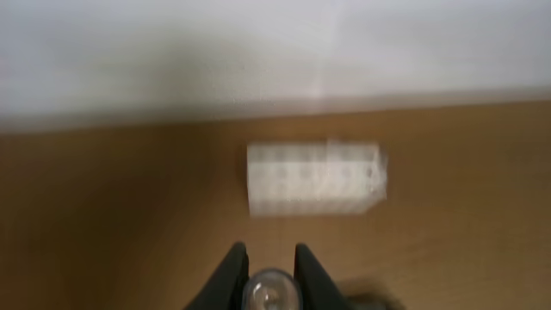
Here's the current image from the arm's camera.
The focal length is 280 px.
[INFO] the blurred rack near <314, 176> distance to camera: 0.38 meters
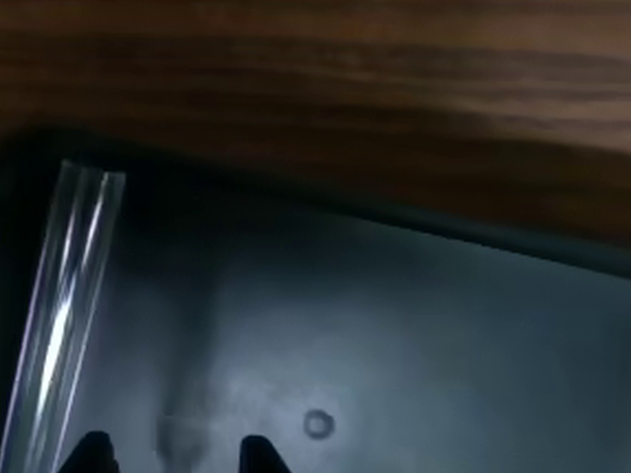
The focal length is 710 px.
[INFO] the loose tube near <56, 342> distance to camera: 0.18 meters
